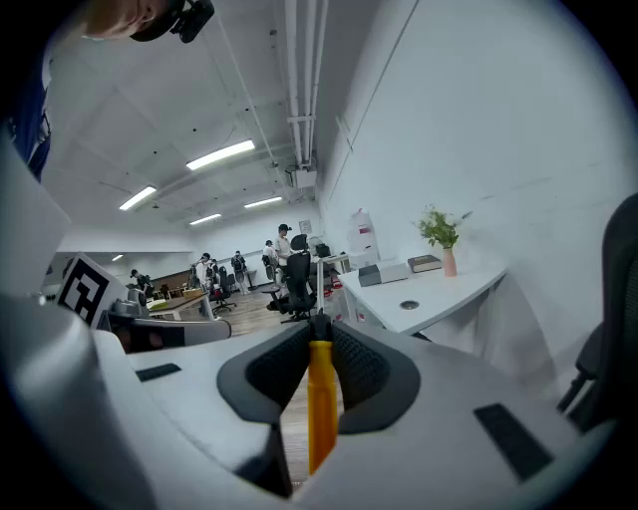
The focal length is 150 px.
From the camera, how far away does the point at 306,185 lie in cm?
417.8

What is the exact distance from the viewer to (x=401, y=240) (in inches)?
47.86

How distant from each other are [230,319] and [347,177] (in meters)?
3.602

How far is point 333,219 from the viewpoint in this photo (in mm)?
3888

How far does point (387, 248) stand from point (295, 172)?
294.9 cm

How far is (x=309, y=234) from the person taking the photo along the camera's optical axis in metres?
5.577

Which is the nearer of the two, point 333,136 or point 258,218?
point 333,136

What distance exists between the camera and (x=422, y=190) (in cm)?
82.9

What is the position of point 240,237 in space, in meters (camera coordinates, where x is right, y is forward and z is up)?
(-3.038, 5.316, 0.540)

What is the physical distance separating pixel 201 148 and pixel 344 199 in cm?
319.3

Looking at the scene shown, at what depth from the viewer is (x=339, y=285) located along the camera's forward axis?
6.377ft

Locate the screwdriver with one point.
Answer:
(321, 399)

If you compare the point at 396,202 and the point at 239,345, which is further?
the point at 396,202

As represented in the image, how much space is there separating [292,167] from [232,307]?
13.208 feet

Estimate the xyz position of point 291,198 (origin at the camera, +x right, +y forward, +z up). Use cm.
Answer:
(-107.2, 528.9, 194.2)

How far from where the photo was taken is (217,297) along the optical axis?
132.86 inches

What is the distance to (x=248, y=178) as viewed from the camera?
400.8cm

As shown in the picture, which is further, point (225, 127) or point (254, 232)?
point (254, 232)
